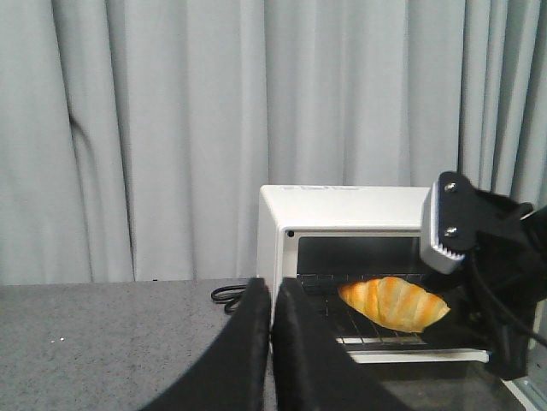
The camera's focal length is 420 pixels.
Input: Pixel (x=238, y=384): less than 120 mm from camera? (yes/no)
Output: Yes.
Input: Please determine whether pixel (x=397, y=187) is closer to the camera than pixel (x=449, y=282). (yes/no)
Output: No.
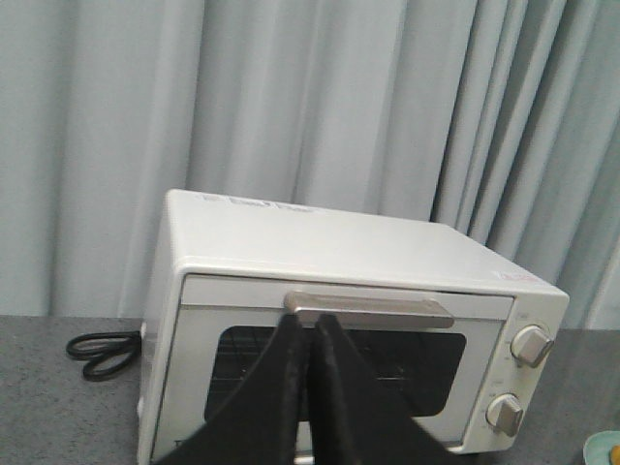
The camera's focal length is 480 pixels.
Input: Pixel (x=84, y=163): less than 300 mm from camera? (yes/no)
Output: No.
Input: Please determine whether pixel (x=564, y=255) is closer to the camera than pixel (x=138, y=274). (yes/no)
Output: No.
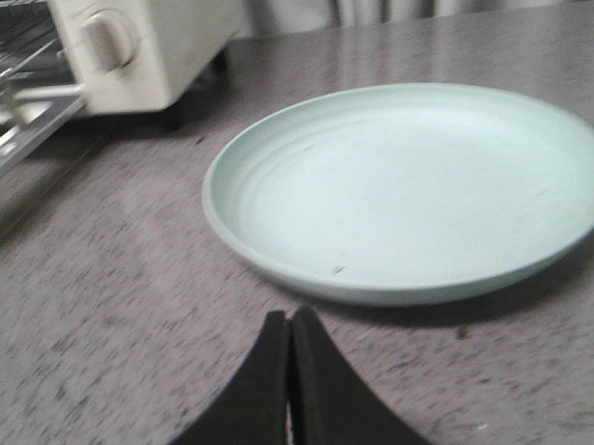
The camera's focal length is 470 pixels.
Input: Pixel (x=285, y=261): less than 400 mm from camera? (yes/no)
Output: Yes.
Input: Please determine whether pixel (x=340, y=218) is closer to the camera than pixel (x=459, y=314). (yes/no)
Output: No.
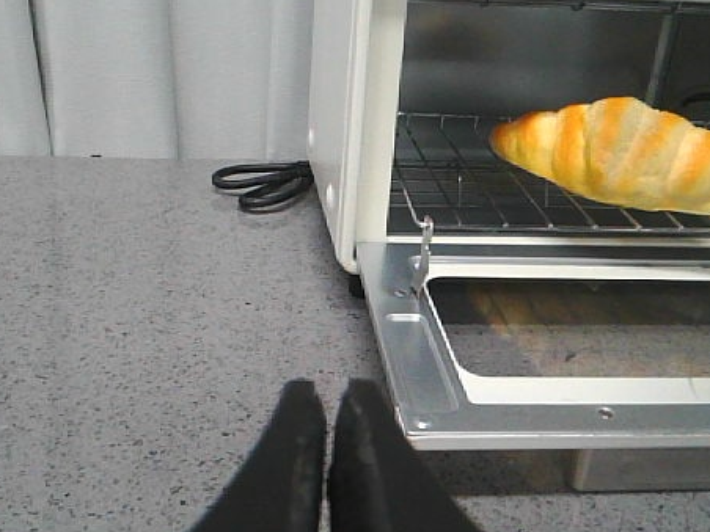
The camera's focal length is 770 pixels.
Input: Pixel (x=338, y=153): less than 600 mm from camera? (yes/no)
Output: Yes.
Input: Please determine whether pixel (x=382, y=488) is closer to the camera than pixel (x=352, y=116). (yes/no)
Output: Yes.
